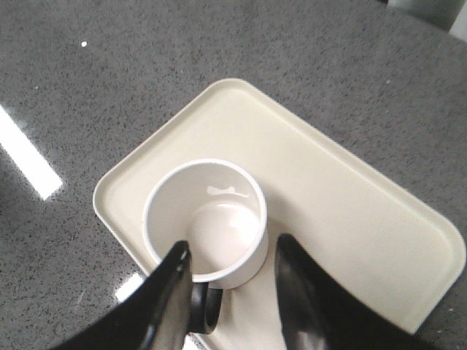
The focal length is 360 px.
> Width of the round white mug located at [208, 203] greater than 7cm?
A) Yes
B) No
A)
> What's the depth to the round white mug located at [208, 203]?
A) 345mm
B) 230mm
A)
